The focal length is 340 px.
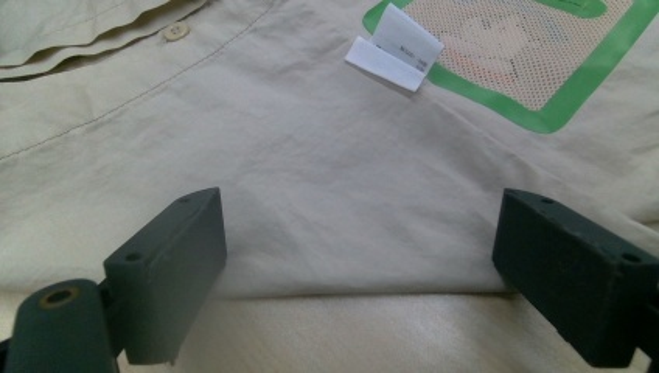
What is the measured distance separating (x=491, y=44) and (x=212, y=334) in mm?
149

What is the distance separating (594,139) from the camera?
0.381ft

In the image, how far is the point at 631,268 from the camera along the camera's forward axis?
0.055 m

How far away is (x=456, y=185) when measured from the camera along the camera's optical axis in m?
0.109

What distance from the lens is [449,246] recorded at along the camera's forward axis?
0.099 meters

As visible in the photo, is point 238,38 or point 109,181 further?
point 238,38

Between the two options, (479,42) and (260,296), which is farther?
(479,42)

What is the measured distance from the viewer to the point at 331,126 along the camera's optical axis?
4.75 inches

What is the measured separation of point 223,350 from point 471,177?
90 millimetres

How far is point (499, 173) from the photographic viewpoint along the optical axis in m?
0.111

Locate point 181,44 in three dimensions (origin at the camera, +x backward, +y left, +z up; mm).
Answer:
(-142, 62, 60)

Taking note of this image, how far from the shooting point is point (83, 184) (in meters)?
0.110

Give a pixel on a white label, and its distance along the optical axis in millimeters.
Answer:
[395, 48], 124 millimeters

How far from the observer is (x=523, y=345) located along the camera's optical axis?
0.087 metres

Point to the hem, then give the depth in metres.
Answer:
(350, 263), 0.097 metres

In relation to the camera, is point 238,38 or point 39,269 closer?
point 39,269

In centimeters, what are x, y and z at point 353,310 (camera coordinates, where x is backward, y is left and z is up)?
(-9.1, -0.7, -3.4)

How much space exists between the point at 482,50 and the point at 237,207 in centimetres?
11.7

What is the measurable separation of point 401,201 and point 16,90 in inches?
5.95
